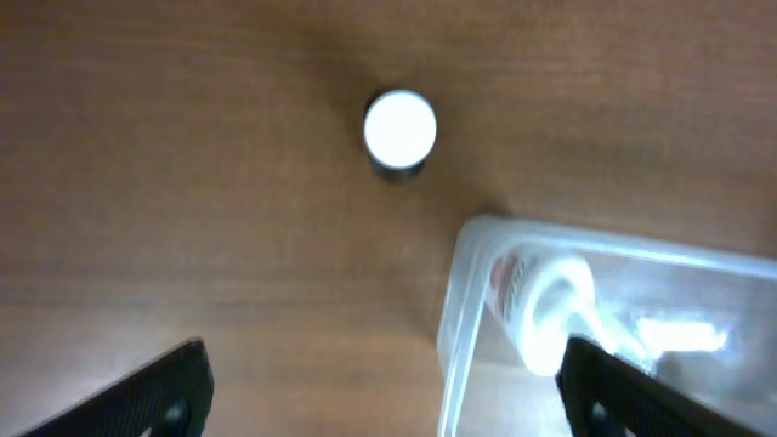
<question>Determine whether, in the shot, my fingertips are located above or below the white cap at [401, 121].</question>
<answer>below</answer>
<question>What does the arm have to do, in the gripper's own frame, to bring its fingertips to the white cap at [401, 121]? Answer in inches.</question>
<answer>right: 0.2 in / up: 1.5 in / forward: 3.5 in</answer>
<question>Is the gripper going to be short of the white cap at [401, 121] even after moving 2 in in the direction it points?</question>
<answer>yes</answer>
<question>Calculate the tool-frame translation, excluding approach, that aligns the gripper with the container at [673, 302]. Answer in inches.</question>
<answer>right: 8.4 in / down: 4.5 in</answer>
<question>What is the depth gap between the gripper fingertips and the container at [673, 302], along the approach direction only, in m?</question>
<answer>0.167 m</answer>
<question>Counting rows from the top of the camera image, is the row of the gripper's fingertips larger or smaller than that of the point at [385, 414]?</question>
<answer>smaller</answer>
